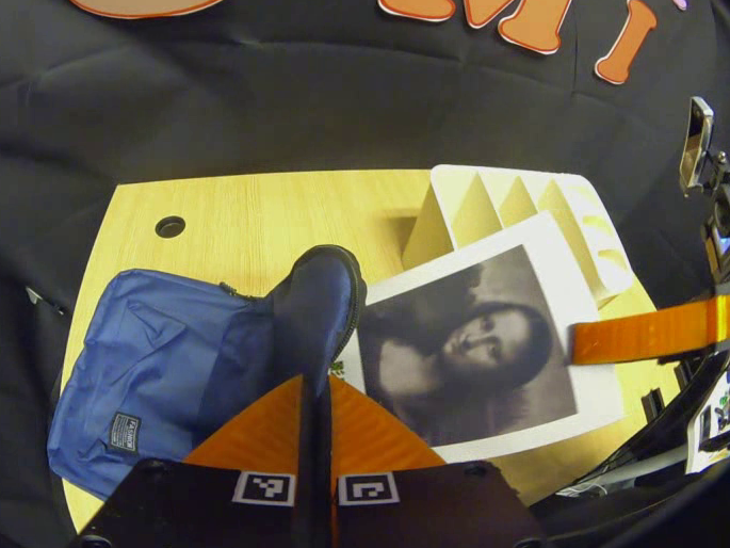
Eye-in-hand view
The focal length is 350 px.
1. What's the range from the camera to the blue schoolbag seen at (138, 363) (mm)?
Close to 300 mm.
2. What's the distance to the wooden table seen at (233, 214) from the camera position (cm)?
Estimated at 58.3 cm.
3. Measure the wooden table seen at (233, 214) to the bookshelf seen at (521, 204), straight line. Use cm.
Around 50.3 cm.
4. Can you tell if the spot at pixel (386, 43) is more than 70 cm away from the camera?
no
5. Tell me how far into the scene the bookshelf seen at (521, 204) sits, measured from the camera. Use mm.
It's 502 mm away.
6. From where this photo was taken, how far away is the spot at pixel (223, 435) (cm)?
The depth is 9.1 cm.
